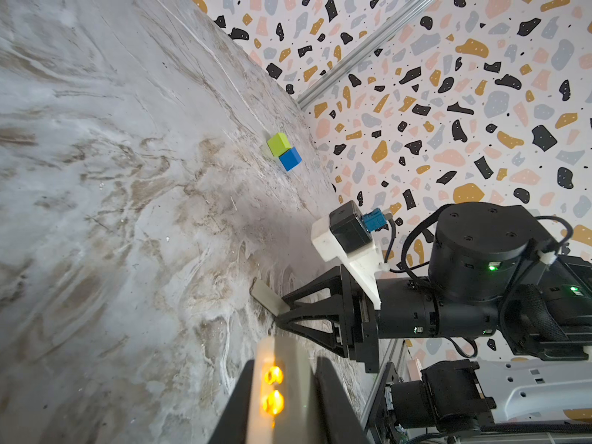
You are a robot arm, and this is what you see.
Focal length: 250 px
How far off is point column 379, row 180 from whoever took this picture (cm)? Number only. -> 77.2
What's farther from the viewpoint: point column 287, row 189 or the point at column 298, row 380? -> point column 287, row 189
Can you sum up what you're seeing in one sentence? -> A black robot arm with a gripper reaches over a marble-patterned surface with a few small items on it, in front of a wall with a colourful speckled pattern.
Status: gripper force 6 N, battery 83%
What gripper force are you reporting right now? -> 6 N
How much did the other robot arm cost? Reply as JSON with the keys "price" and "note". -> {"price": null, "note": "I can't tell the price from the photo."}
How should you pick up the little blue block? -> Gently pinch its opposite sides.
